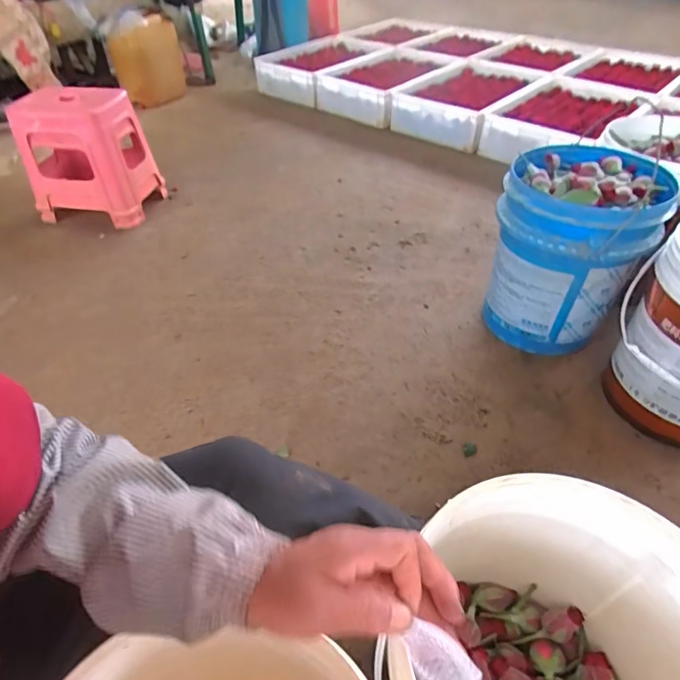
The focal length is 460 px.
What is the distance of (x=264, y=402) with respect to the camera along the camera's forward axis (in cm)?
100.0

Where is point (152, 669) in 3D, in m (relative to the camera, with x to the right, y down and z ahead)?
(-0.237, 0.413, 0.563)

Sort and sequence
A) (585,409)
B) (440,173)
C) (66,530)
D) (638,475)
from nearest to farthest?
(66,530) < (638,475) < (585,409) < (440,173)

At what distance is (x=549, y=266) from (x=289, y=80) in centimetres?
172.7

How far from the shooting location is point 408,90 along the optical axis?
77.07 inches

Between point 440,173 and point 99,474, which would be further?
point 440,173

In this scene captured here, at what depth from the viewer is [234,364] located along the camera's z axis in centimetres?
108.3

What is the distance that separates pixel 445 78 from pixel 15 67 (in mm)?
1686

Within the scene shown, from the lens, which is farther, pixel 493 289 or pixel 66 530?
pixel 493 289

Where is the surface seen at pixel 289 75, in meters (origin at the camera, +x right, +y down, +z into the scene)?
(-0.240, -1.227, 2.168)

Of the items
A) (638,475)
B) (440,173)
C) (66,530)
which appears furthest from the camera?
(440,173)

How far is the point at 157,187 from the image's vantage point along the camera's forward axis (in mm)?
1546

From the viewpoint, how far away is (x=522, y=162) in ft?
3.323

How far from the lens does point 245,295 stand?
1.229 meters

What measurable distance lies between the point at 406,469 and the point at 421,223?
2.881 feet

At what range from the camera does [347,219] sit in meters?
1.541

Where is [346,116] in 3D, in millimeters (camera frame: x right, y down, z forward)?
(23, -967, 2027)

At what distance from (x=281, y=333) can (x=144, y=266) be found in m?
0.501

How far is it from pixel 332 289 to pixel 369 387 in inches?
14.26

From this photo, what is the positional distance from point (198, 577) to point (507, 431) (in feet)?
2.510

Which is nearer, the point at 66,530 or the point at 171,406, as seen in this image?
the point at 66,530

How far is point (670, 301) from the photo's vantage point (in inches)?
32.90

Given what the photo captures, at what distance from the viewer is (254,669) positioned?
596 millimetres
